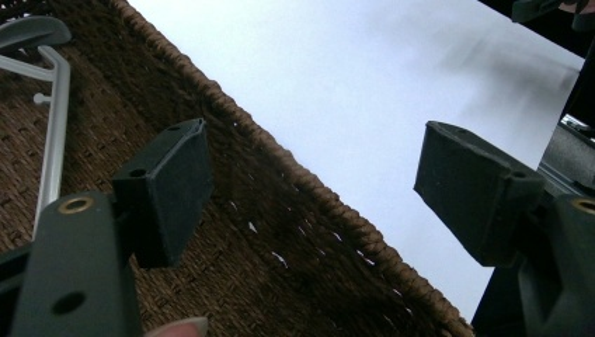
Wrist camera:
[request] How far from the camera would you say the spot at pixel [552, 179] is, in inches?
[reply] 44.7
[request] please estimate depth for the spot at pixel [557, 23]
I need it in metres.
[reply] 0.479
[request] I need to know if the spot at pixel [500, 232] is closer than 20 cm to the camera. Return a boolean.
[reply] true
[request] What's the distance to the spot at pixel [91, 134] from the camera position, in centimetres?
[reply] 24.5
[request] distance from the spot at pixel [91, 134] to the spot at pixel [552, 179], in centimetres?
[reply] 143.4
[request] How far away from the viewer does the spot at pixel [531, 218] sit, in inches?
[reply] 2.9
